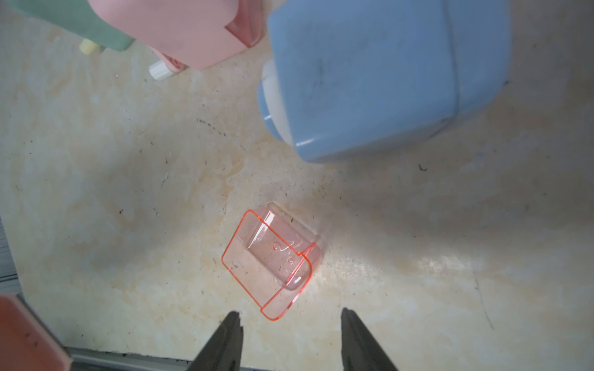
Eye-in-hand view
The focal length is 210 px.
The spot at (429, 167) is how far from the spot at (76, 138)? In centimetres, please.
=> 37.6 cm
what depth is the spot at (230, 220) at
In centimetres, please.
=> 18.4 cm
Give the depth of the spot at (420, 303) relative to the camera. In centimetres, please.
=> 13.6 cm
